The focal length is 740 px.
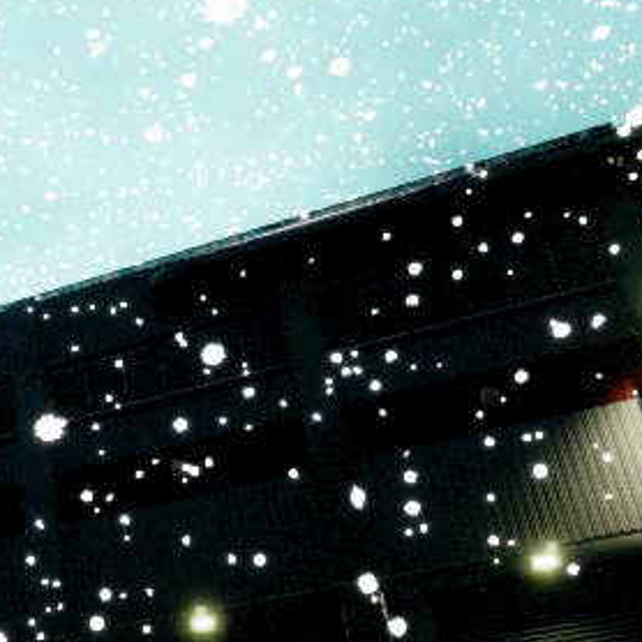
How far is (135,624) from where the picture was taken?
1711cm

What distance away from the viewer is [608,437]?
1824cm

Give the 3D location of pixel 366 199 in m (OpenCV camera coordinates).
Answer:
(1.00, -3.02, 21.47)

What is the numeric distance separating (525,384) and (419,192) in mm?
5396

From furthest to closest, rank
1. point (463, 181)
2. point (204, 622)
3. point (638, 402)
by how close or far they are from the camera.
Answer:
point (463, 181) → point (638, 402) → point (204, 622)

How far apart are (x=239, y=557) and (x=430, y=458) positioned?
17.4 ft

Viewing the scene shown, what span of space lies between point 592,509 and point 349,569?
5.59m

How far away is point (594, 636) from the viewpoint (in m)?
16.7

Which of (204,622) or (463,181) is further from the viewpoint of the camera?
(463,181)

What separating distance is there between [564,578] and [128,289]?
13728mm

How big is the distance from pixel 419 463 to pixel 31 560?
10.00m

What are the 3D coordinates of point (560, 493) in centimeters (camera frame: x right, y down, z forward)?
(538, 414, 1781)

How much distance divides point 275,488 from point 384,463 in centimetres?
277

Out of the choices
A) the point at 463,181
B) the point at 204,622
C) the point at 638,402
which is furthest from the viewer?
the point at 463,181

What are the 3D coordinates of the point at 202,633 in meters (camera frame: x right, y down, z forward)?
(-2.95, 7.87, 17.24)

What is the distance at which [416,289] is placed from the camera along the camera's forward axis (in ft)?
67.3

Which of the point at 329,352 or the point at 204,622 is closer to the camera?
the point at 204,622

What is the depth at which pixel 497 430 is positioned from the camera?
18.6 metres

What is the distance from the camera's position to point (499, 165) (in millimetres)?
20042

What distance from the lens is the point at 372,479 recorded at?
1837 cm

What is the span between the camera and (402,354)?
64.5 ft

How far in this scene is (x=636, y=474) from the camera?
17819mm

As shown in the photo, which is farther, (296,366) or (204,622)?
(296,366)
